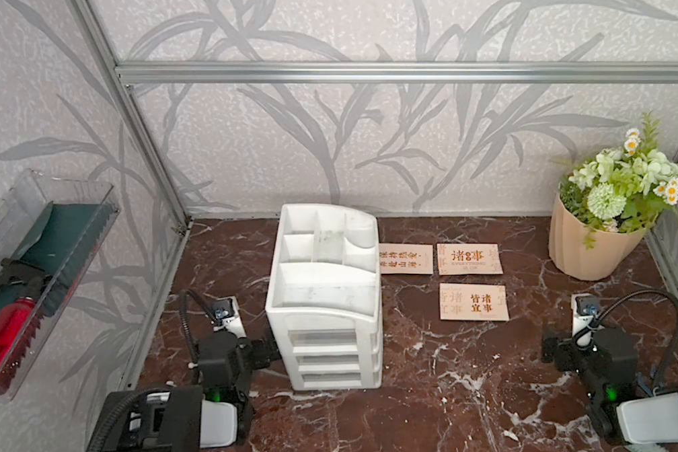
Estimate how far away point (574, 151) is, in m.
1.138
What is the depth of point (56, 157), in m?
0.833
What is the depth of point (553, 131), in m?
1.097
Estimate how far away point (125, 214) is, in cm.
104.3
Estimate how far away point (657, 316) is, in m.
1.052
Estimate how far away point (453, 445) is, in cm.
87.8
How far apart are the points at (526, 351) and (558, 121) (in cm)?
49.7
